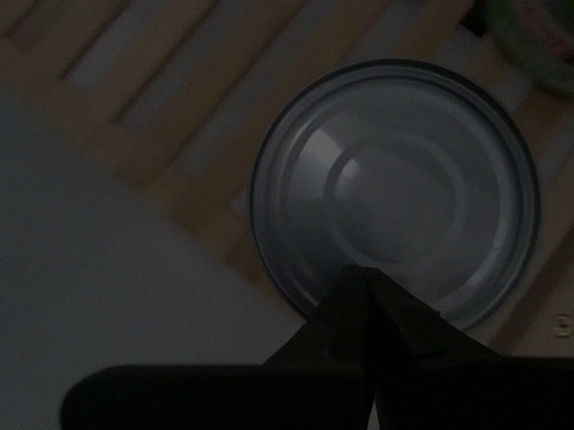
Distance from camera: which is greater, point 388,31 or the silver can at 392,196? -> point 388,31
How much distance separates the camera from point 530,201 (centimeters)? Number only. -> 10.6
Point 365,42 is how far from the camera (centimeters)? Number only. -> 15.3
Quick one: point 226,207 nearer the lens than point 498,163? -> no
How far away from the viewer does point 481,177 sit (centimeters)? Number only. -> 10.9
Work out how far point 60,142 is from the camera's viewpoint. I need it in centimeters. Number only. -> 33.1
